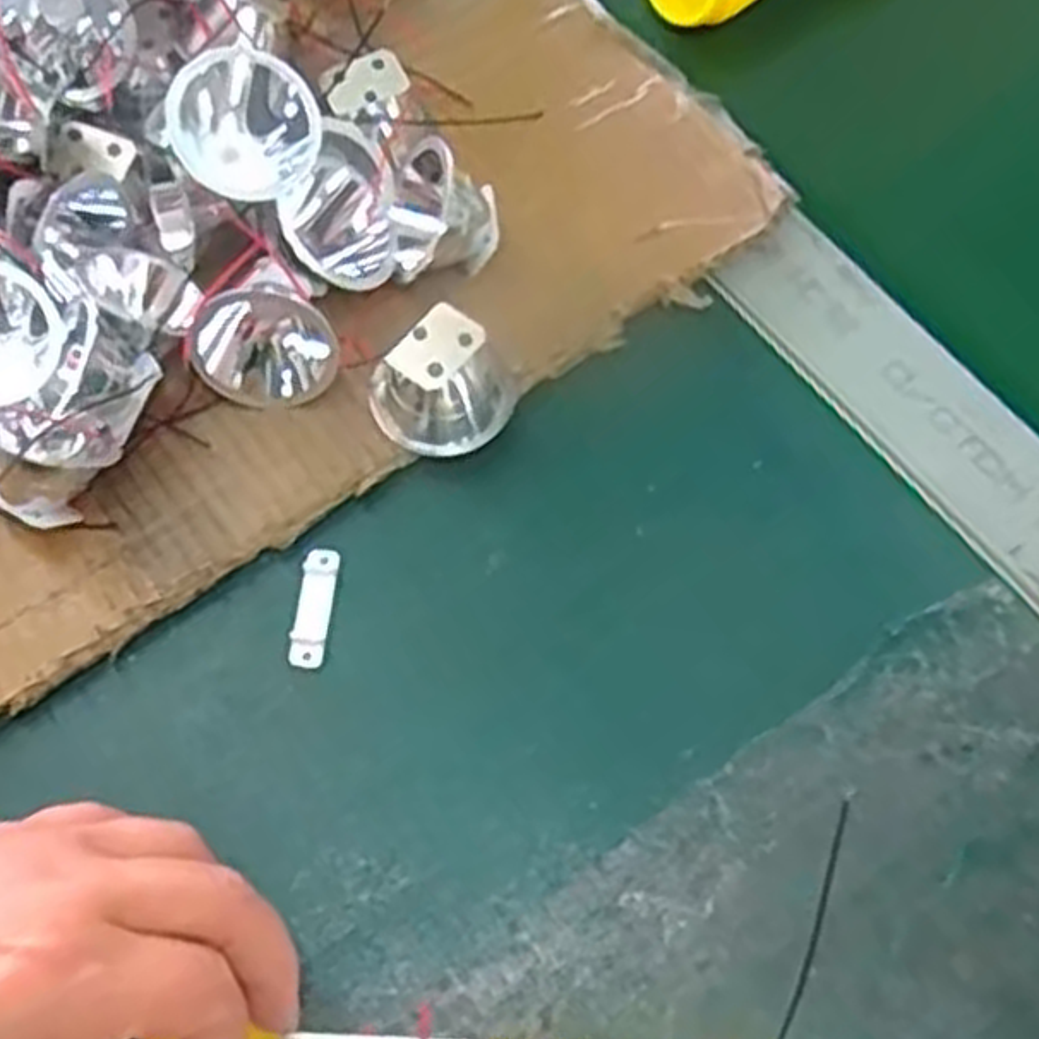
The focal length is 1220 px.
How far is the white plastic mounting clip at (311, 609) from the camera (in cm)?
36.0
